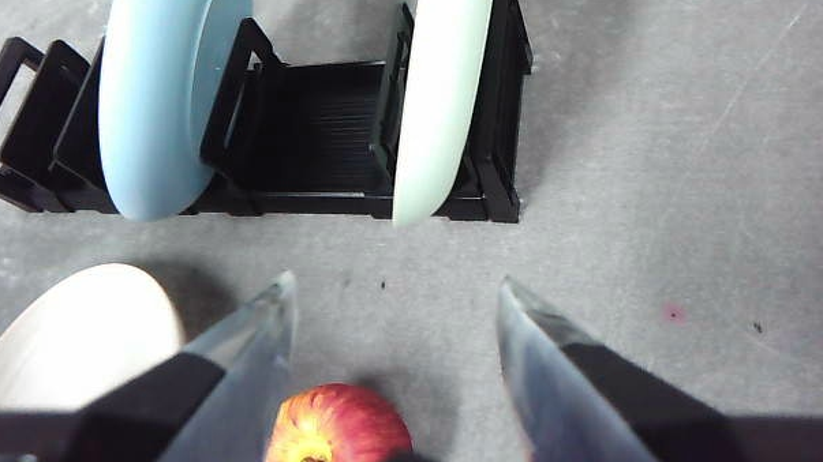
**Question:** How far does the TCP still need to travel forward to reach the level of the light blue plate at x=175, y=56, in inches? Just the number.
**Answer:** 7.4

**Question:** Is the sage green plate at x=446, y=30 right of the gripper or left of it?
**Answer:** right

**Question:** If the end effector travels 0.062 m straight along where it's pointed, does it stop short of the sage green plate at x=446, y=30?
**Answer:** Yes

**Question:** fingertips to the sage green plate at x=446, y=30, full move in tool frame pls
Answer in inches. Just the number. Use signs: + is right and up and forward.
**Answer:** 0.7, 1.6, 4.6

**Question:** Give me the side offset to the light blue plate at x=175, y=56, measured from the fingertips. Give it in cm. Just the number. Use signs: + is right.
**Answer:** -10.8

